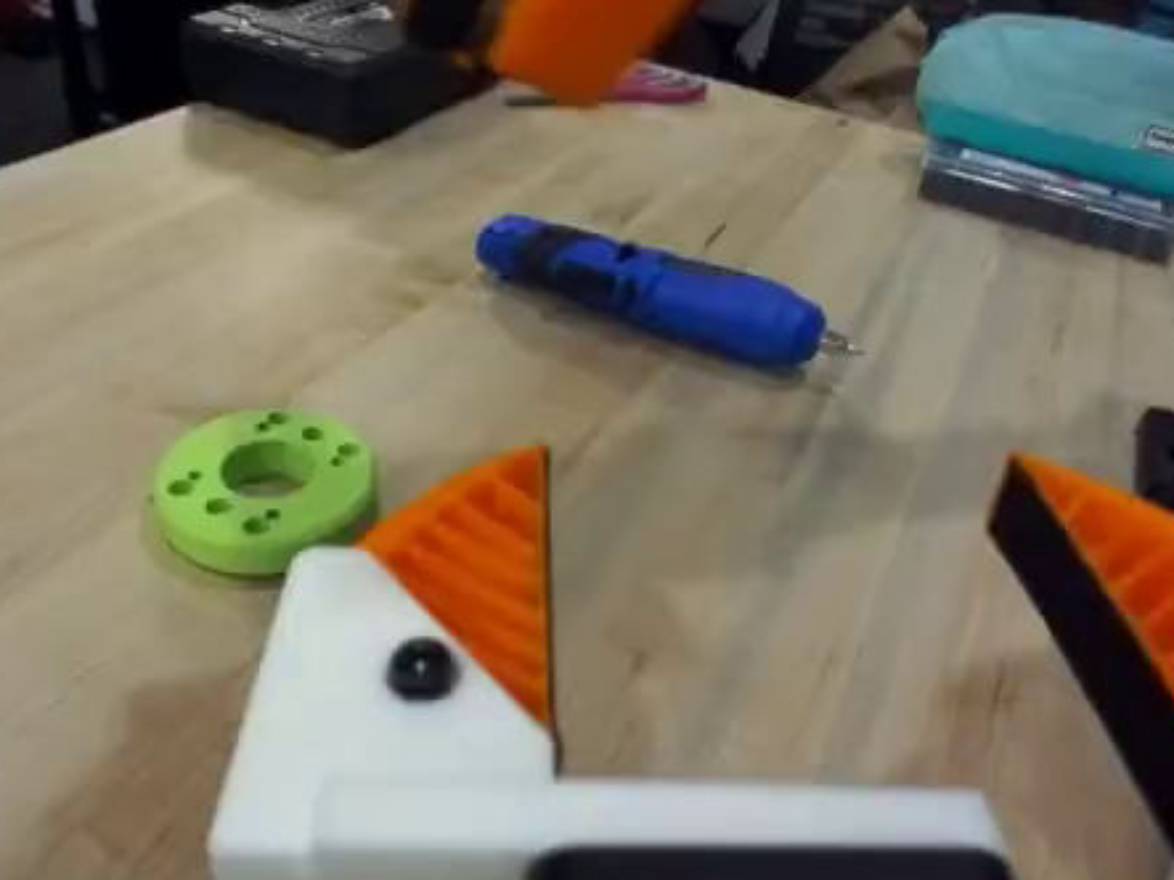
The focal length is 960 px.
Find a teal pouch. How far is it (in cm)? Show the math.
Position in the image: (1114, 104)
Endpoints: (1071, 173), (1108, 26)
Apparent size = √((1108 - 1071)² + (173 - 26)²) = 152 px
Real size ≈ 11.5 cm
Distance = focal length × real size / apparent size = 960 × 11.5 / 152 = 72.6 cm
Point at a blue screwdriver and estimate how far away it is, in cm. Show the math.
Position in the image: (711, 306)
Endpoints: (480, 234), (859, 353)
Apparent size = √((859 - 480)² + (353 - 234)²) = 397 px
Real size ≈ 23.3 cm
Distance = focal length × real size / apparent size = 960 × 23.3 / 397 = 56.3 cm
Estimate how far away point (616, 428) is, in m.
0.48
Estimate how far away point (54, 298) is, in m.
0.52
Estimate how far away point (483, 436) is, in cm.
46.3
